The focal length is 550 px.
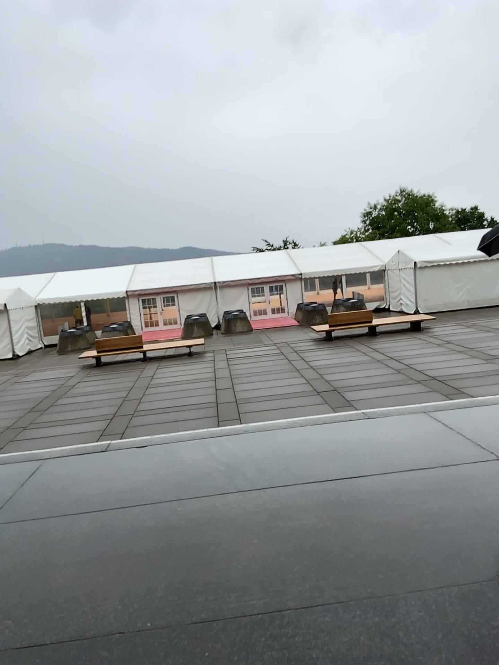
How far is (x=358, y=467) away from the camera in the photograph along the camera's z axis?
3.90 metres

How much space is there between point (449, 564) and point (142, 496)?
2044 millimetres

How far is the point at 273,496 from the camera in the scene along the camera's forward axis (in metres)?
3.56

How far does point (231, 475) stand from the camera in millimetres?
3990

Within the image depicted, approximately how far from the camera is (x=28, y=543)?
10.6ft

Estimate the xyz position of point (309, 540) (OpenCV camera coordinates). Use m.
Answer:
(0.31, 1.12, 2.94)

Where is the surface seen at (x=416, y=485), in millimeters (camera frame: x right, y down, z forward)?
(1047, 983, 3500)

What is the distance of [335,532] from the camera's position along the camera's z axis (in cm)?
300

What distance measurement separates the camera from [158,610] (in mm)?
2449

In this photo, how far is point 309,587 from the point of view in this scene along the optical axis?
2.50 m

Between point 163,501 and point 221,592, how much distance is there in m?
1.20

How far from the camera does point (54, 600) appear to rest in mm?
2600

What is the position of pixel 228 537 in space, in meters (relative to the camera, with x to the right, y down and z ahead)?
(-0.12, 1.15, 3.06)

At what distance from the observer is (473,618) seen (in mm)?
2182
